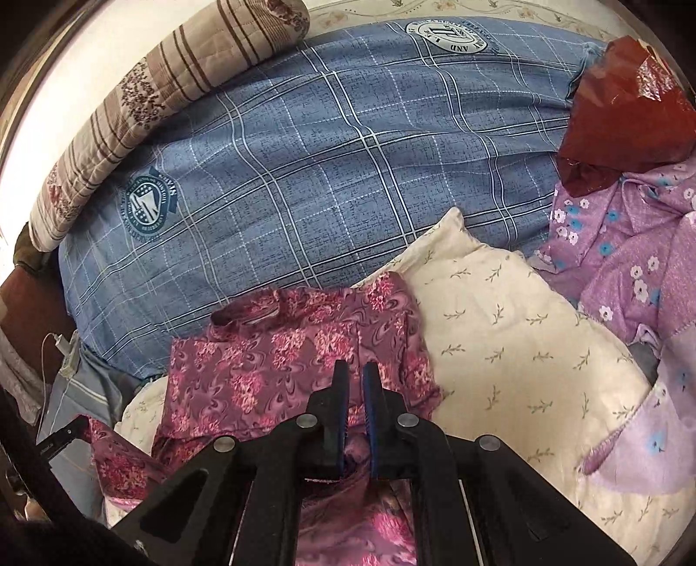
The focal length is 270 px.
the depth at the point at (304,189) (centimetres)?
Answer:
35.9 cm
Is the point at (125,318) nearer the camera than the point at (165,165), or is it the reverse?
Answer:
The point at (165,165)
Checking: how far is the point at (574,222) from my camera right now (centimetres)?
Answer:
30.2 cm
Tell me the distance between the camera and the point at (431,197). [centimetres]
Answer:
34.5 cm
